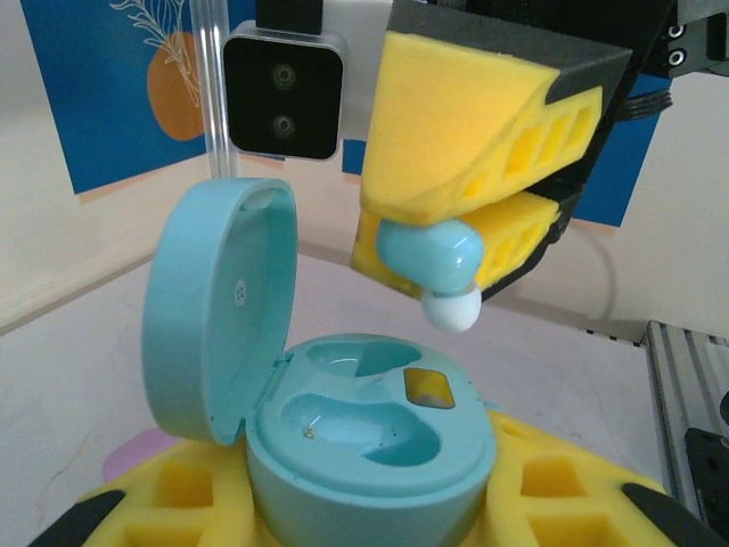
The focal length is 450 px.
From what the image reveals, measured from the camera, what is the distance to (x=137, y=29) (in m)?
0.61

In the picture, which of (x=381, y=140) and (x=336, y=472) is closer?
(x=336, y=472)

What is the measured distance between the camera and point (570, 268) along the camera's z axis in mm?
647

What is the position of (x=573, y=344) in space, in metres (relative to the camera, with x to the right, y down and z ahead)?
(0.266, 0.094, 0.571)

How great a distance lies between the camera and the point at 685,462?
41.8cm

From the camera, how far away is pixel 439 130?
0.264ft

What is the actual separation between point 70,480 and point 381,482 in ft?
1.40

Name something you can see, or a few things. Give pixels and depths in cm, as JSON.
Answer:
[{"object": "open case", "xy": [347, 416], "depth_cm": 7.4}]

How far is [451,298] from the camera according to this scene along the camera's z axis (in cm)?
8.6

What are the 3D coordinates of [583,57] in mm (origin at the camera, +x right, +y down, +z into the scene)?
(43, -42, 88)

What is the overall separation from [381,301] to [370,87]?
48.8 cm

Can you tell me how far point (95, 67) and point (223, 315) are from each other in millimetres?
661

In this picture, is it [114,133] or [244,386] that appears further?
[114,133]

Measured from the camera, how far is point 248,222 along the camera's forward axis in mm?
76

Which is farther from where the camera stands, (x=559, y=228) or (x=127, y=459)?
(x=127, y=459)

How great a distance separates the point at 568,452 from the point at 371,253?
0.161ft

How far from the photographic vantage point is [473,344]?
56.1 cm

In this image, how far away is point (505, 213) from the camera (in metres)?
0.11
